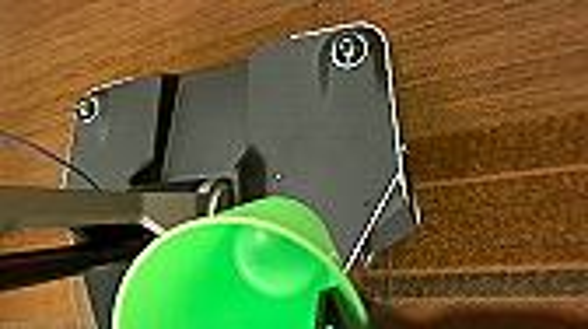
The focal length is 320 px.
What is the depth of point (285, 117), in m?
0.492
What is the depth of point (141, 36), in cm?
87.4
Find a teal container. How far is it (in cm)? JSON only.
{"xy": [236, 271], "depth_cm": 17.1}
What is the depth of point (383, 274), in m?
0.679
